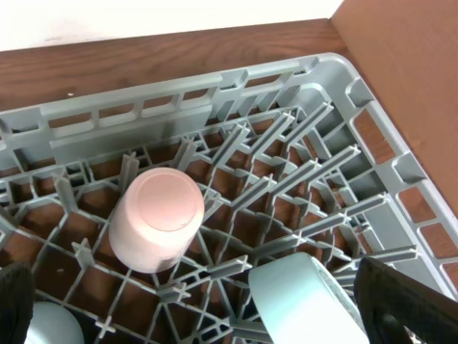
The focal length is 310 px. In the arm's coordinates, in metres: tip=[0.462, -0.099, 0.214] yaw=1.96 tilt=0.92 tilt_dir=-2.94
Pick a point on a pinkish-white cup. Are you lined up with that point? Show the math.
Pinkish-white cup: at (157, 218)
Spot straight below the gripper: (140, 314)
Gap right in the picture ≈ -0.002 m
Gap up in the picture ≈ 0.057 m
Picture right, in the arm's axes = (cos(yaw), sin(yaw)) = (cos(1.96), sin(1.96)) = (-0.379, 0.925)
Picture up, in the arm's axes = (-sin(yaw), cos(yaw)) = (-0.925, -0.379)
Move = gap right * picture right + gap up * picture up = -0.002 * (-0.379, 0.925) + 0.057 * (-0.925, -0.379) = (-0.052, -0.023) m
Target = tip + move = (0.462, -0.099) + (-0.052, -0.023) = (0.410, -0.122) m
Length of the move = sqrt((-0.052)^2 + (-0.023)^2) = 0.057 m
Lined up (within 0.02 m)? 0.057 >= 0.02, so no
